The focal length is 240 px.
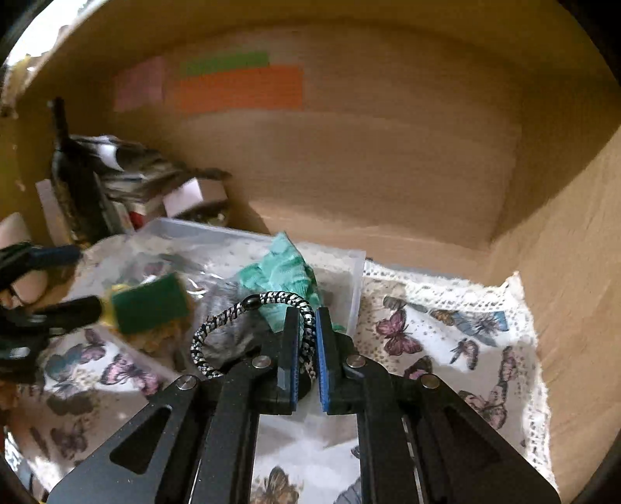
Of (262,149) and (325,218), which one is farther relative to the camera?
(325,218)

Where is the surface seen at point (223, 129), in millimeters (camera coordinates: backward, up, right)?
(-302, 186, -115)

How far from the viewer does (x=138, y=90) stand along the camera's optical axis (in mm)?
278

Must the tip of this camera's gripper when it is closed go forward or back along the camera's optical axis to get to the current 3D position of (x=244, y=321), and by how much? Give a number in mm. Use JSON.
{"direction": "forward", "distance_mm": 26}

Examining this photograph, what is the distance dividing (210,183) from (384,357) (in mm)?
307

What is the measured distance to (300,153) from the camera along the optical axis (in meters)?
0.301

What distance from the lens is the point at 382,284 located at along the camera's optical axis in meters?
0.267

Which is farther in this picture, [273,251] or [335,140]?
[335,140]

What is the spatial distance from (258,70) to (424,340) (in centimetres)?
37.5

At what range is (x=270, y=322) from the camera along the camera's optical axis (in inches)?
6.31

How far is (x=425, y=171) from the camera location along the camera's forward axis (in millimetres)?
269

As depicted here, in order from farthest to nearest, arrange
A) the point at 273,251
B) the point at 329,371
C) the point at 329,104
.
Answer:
the point at 329,104, the point at 273,251, the point at 329,371

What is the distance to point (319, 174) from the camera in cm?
31.0

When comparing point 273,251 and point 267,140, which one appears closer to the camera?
point 273,251

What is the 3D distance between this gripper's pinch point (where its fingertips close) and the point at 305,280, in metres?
0.048

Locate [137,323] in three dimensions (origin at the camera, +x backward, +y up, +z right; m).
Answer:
(-0.138, -0.049, -0.118)

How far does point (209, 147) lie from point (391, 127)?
264mm

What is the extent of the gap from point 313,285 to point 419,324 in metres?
0.123

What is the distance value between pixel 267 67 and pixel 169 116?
0.184 metres

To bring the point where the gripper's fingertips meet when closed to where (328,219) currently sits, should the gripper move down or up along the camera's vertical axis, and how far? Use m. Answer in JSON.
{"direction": "up", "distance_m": 0.090}

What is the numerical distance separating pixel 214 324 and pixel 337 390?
0.318 feet

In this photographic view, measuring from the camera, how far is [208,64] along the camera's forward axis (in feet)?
0.807

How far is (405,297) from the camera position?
250 mm

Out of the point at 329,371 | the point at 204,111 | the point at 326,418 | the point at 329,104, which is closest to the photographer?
the point at 329,371

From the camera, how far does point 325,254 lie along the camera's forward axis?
11.04 inches

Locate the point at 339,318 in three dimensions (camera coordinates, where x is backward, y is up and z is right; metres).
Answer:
(-0.232, -0.062, 0.038)

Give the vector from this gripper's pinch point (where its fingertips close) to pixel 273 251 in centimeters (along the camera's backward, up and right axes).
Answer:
(-8.1, 4.1, -2.6)
